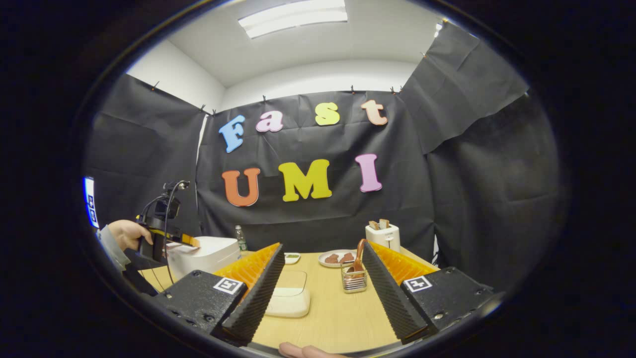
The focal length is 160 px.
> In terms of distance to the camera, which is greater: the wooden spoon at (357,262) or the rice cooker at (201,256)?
wooden spoon
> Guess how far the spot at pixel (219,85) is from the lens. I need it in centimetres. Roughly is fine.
156
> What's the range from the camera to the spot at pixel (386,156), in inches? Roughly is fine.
45
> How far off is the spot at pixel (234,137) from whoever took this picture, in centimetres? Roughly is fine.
111
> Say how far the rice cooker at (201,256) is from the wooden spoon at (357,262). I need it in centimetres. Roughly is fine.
51
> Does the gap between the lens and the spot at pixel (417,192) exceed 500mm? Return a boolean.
true
